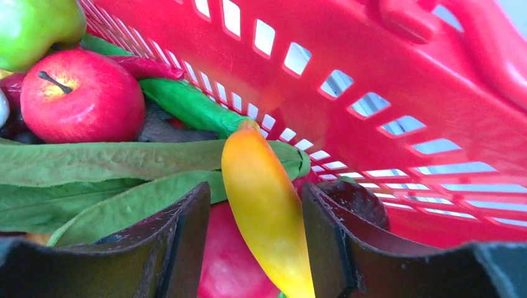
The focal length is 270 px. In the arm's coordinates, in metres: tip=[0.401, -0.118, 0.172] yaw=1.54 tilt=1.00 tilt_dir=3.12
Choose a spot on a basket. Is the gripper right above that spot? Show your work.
Basket: pixel (399, 102)
Where the gripper would land: (256, 187)
Offset right in the image ~ 0.052 m
Offset up in the image ~ 0.031 m
Image right, in the arm's axes = (cos(yaw), sin(yaw)) = (cos(1.54), sin(1.54)) = (0.031, 1.000)
Image up, in the arm's axes = (-sin(yaw), cos(yaw)) = (-1.000, 0.031)
Move = offset right * image right + offset up * image up = 0.052 * (0.031, 1.000) + 0.031 * (-1.000, 0.031) = (-0.029, 0.053) m
New position = tip + move = (0.401, -0.118) + (-0.029, 0.053) = (0.372, -0.065) m
Distance to move = sqrt((-0.029)**2 + 0.053**2) = 0.060 m
Lined up (within 0.02 m)? 0.060 >= 0.02, so no
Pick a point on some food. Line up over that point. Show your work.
Food: pixel (41, 24)
Where the gripper would land: (256, 187)
Offset right in the image ~ -0.139 m
Offset up in the image ~ 0.104 m
Image right, in the arm's axes = (cos(yaw), sin(yaw)) = (cos(1.54), sin(1.54)) = (0.031, 1.000)
Image up, in the arm's axes = (-sin(yaw), cos(yaw)) = (-1.000, 0.031)
Move = offset right * image right + offset up * image up = -0.139 * (0.031, 1.000) + 0.104 * (-1.000, 0.031) = (-0.108, -0.136) m
New position = tip + move = (0.401, -0.118) + (-0.108, -0.136) = (0.293, -0.254) m
Distance to move = sqrt((-0.108)**2 + (-0.136)**2) = 0.174 m
Lined up already (within 0.02 m)? 0.174 >= 0.02, so no
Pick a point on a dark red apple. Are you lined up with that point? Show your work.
Dark red apple: pixel (81, 95)
Where the gripper would land: (256, 187)
Offset right in the image ~ -0.119 m
Offset up in the image ~ 0.061 m
Image right, in the arm's axes = (cos(yaw), sin(yaw)) = (cos(1.54), sin(1.54)) = (0.031, 1.000)
Image up, in the arm's axes = (-sin(yaw), cos(yaw)) = (-1.000, 0.031)
Move = offset right * image right + offset up * image up = -0.119 * (0.031, 1.000) + 0.061 * (-1.000, 0.031) = (-0.065, -0.117) m
New position = tip + move = (0.401, -0.118) + (-0.065, -0.117) = (0.336, -0.235) m
Distance to move = sqrt((-0.065)**2 + (-0.117)**2) = 0.134 m
Lined up (within 0.02 m)? 0.134 >= 0.02, so no
